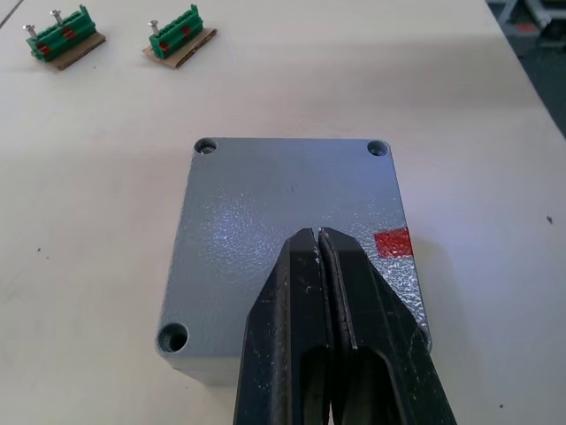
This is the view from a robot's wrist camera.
Input: Which is further into the scene, the spot at pixel (216, 171) or the spot at pixel (39, 244)?
a: the spot at pixel (39, 244)
b: the spot at pixel (216, 171)
Output: a
Input: Say the depth of the spot at pixel (519, 68).
a: 48.9 cm
b: 24.7 cm
Output: b
Input: Quick check: how far is the spot at pixel (39, 244) from the spot at pixel (401, 269)?
a: 16.3 cm
b: 67.2 cm
c: 136.4 cm
d: 33.1 cm
Output: a
